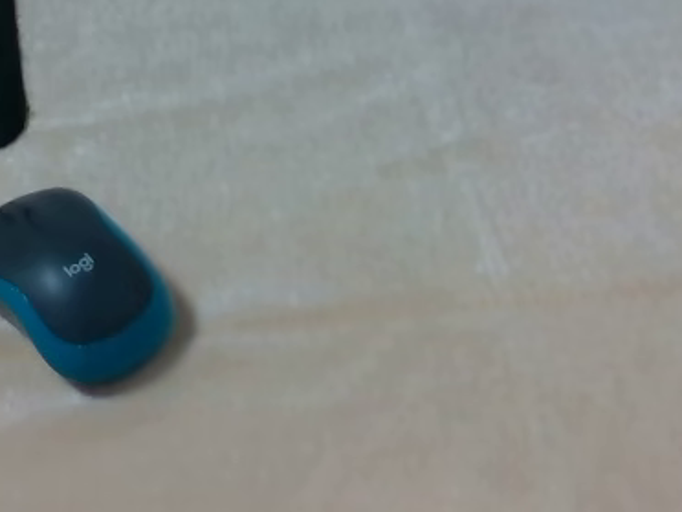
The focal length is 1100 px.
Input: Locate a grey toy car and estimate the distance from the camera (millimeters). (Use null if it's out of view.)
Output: null
Input: Locate the mouse and estimate the distance from the camera (millimeters). (Use null if it's out of view.)
Output: (65, 281), 395 mm
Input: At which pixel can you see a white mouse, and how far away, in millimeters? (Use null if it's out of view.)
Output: null
